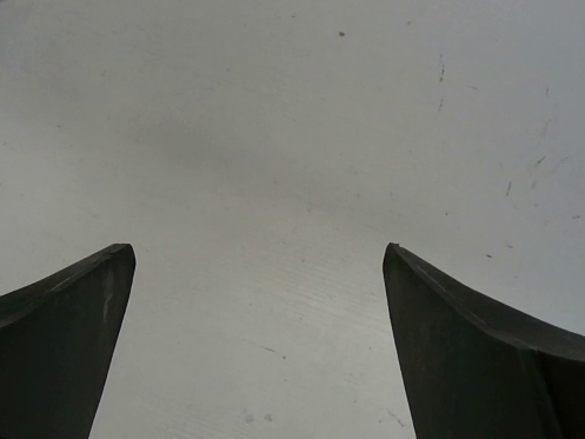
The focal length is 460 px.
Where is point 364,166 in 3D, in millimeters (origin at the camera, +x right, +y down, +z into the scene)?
(68, -50, 438)

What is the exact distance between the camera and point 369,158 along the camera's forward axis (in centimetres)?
44.1

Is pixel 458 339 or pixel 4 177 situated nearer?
pixel 458 339

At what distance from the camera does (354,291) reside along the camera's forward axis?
0.404m

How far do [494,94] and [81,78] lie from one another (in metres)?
0.421

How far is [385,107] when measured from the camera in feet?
1.497

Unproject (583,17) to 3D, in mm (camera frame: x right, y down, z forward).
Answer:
(310, -216, 490)

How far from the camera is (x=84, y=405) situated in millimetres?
114

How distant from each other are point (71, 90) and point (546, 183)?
0.476m

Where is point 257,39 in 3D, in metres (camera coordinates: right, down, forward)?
(-0.037, -0.190, 0.478)

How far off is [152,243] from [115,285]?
0.291 metres

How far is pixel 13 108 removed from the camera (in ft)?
1.484

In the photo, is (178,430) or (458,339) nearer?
(458,339)

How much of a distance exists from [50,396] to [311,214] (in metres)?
0.337

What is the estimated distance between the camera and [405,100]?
45.9cm

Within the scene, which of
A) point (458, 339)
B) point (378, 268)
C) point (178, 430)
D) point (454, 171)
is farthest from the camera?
point (454, 171)

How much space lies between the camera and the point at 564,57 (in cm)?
47.5

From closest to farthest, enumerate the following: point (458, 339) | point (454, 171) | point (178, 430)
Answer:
point (458, 339), point (178, 430), point (454, 171)

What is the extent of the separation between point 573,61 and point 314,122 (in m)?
0.277

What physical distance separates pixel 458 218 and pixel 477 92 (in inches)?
5.37

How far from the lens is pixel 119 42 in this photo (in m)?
0.475

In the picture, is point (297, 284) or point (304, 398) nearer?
point (304, 398)

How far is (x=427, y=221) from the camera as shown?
0.423 meters
